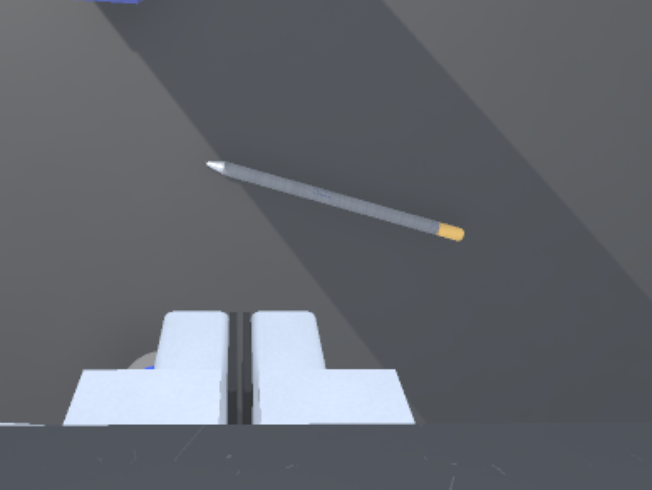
- Determine whether point x=535, y=237 is positioned at a distance of less than 900 mm from the camera. True or false?
- True
- I want to know how far point x=570, y=371 is from the camera. Report lengths in millimeters. Answer in a sentence.
- Relative to the camera, point x=570, y=371 sits at a depth of 429 mm.
- Please give distance of point x=129, y=245 from the pen @ x=336, y=200. Report lengths in millimeters. Answer in a sentence.
- The segment joining point x=129, y=245 and the pen @ x=336, y=200 has a length of 116 mm.
